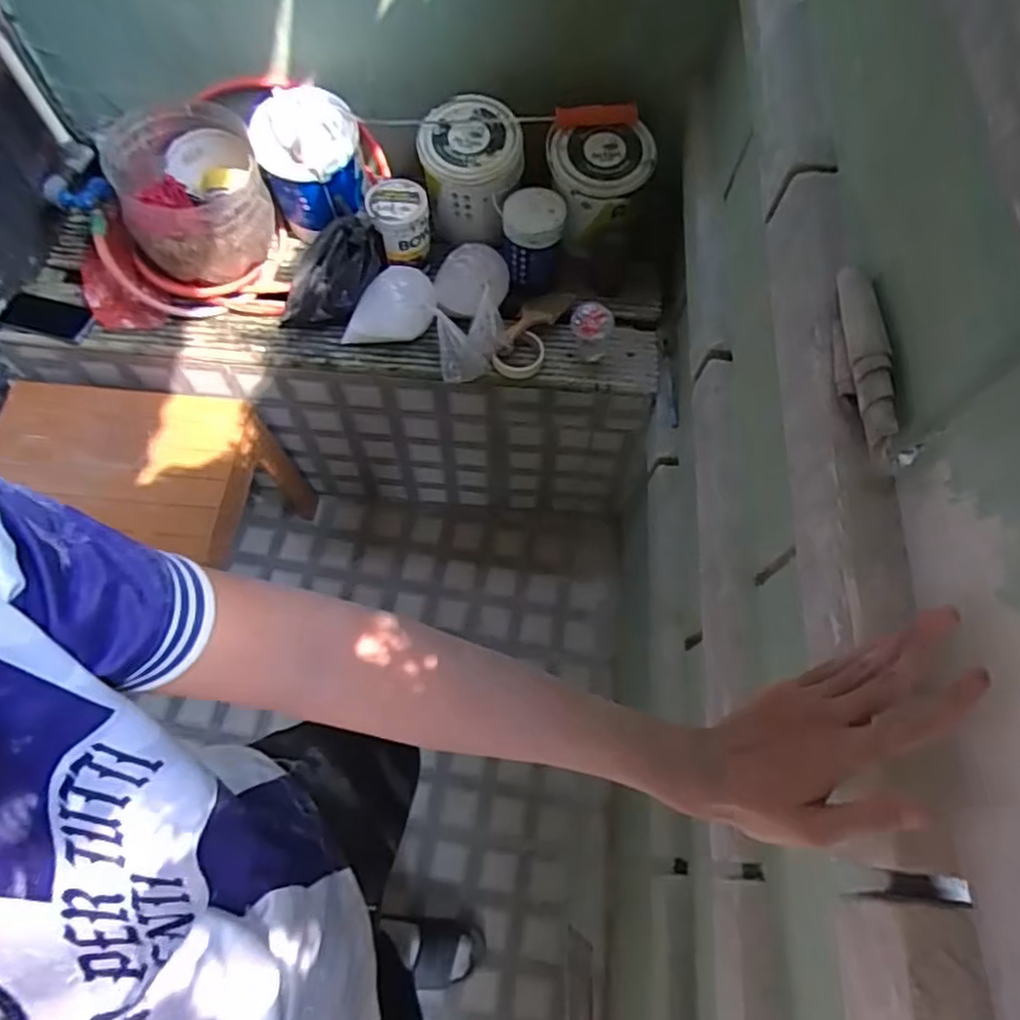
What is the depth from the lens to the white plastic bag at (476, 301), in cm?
118.5
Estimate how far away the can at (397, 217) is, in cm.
120.4
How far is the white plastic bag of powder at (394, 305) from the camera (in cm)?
119.3
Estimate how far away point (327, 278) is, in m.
1.13
